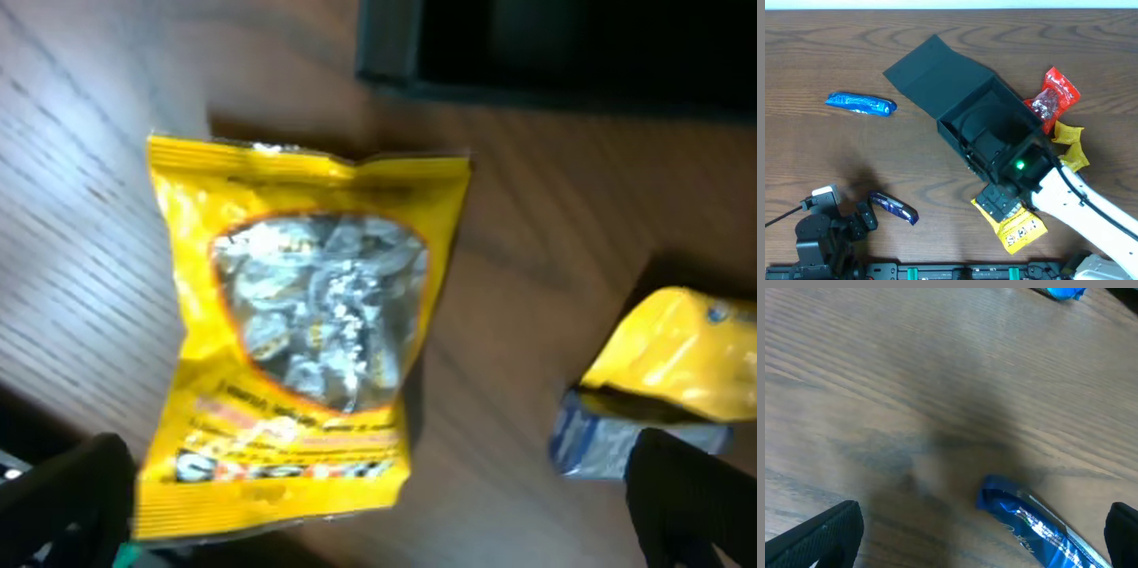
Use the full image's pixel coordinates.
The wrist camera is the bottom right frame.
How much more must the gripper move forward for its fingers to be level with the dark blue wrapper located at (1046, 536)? approx. 5.8 cm
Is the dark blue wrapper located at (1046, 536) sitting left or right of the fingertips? right
